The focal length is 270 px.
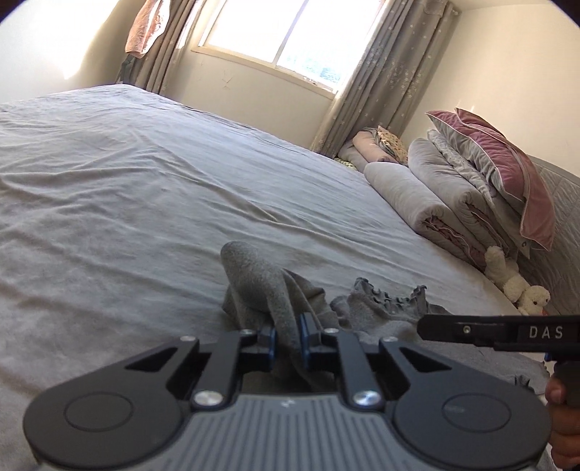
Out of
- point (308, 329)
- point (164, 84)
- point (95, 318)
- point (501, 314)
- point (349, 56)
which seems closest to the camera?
point (308, 329)

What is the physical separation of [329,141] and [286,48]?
1013 millimetres

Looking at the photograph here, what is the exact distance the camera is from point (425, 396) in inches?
2.24

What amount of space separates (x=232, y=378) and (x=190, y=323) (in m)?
0.12

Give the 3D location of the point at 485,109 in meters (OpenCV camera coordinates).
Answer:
(1.411, -1.046, 1.341)

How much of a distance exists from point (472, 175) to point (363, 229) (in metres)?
0.58

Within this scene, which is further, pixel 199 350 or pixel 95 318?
pixel 95 318

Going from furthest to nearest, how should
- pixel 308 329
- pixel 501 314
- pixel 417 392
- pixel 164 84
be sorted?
1. pixel 164 84
2. pixel 501 314
3. pixel 308 329
4. pixel 417 392

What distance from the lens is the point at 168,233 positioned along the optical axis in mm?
260

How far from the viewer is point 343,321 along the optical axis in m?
0.23

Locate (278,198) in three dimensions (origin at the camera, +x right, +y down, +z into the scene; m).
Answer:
(-0.017, -0.105, 0.493)

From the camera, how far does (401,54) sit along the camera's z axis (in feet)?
6.00

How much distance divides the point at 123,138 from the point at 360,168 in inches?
69.08

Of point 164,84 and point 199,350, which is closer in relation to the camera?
point 199,350

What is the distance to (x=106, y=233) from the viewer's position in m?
0.21

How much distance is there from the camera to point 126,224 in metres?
0.24

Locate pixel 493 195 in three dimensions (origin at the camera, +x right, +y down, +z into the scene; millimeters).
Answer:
(654, -190, 665)

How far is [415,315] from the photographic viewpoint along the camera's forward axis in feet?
1.06

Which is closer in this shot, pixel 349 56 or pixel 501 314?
pixel 501 314

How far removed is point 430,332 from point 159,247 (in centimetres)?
23.9

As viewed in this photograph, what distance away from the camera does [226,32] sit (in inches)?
70.33

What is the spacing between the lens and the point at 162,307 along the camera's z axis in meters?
0.18

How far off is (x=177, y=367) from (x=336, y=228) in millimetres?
437
